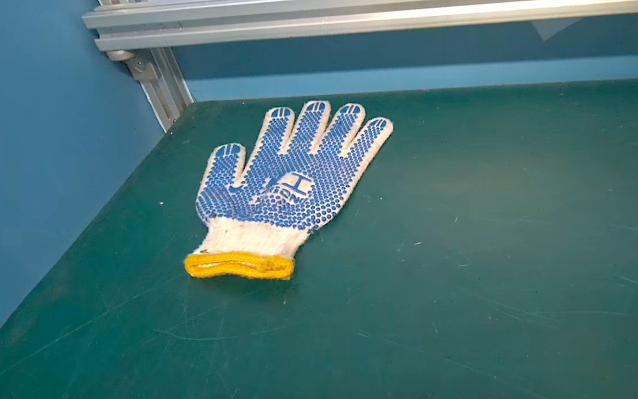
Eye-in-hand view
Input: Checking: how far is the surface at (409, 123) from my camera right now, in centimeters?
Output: 32.7 centimeters
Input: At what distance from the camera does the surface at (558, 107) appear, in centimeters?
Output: 30.5 centimeters
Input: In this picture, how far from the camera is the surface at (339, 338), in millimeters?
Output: 198 millimeters
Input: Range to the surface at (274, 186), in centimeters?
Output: 29.3 centimeters
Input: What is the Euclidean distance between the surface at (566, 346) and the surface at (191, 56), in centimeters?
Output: 42.8 centimeters
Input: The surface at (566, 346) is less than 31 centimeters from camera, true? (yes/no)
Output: yes
